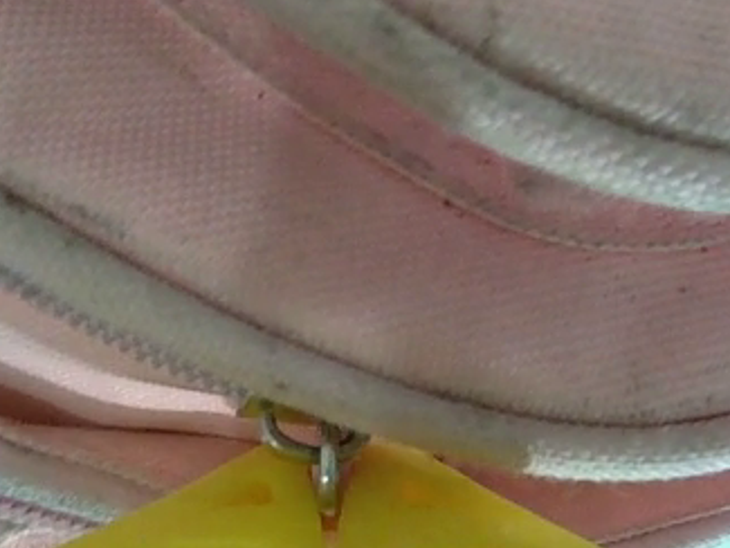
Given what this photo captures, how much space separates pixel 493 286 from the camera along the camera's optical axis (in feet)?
0.31

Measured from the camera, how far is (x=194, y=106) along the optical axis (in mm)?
87

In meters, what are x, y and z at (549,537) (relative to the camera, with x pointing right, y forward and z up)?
(0.015, 0.074, -0.022)

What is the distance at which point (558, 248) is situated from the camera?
0.320 feet

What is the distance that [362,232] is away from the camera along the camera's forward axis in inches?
3.60

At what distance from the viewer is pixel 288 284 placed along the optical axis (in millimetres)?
90

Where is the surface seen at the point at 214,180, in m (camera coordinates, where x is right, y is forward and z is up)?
(-0.015, 0.087, 0.009)

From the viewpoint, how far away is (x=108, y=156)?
8.5 cm

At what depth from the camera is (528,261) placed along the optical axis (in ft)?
0.32

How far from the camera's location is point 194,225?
0.285 ft

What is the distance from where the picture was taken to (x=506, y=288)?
9.6 centimetres

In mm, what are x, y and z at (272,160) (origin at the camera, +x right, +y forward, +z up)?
(-9, 89, 12)
